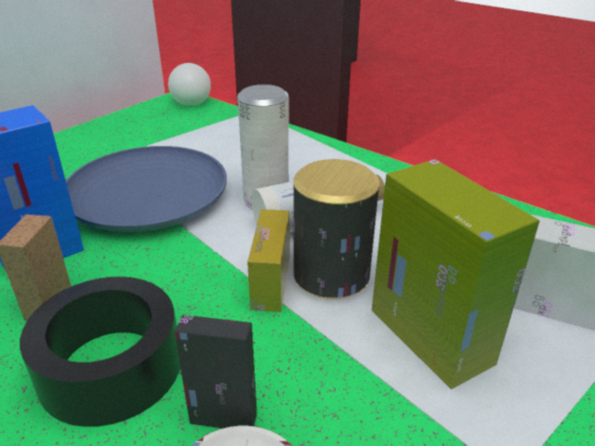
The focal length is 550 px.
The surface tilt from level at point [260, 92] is 0 deg.
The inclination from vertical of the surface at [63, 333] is 0 deg.
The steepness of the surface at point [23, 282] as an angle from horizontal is 90 deg.
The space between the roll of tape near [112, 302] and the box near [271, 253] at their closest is 69 mm.
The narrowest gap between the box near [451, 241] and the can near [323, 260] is 22 mm.
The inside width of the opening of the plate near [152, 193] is 181 mm.
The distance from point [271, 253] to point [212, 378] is 136 mm.
